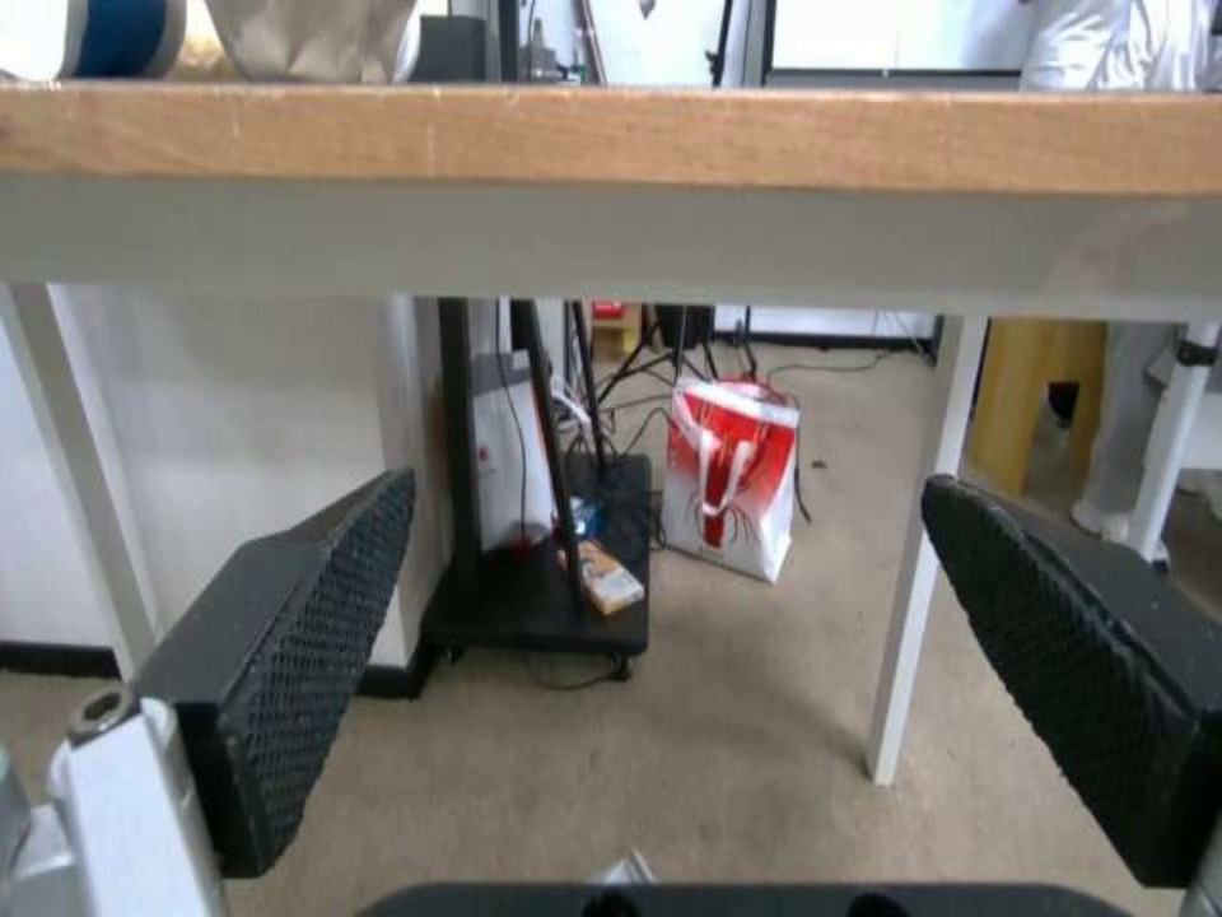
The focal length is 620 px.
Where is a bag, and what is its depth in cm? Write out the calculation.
Position in the image: (732, 447)
Endpoints: (666, 473), (793, 484)
Apparent size = √((793 - 666)² + (484 - 473)²) = 127 px
Physical size ≈ 28.0 cm
Depth = focal length × physical size / apparent size = 620 × 28.0 / 127 = 136.7 cm
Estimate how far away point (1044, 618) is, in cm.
8.8
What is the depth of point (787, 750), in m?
1.004
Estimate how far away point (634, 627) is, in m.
1.126
